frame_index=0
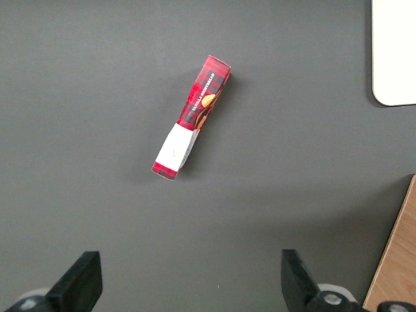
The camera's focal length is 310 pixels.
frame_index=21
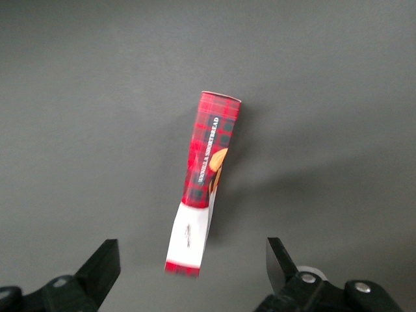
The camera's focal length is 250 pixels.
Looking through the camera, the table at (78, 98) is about fourteen inches away.
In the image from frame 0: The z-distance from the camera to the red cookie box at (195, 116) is nineteen inches.
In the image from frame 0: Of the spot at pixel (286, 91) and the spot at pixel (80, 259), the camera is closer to the spot at pixel (80, 259).
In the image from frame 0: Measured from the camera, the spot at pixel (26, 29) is twenty-three inches away.
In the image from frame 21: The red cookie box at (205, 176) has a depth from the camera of ten inches.
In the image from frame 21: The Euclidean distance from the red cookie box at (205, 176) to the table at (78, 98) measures nine inches.
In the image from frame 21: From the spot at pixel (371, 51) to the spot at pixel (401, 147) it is five inches.
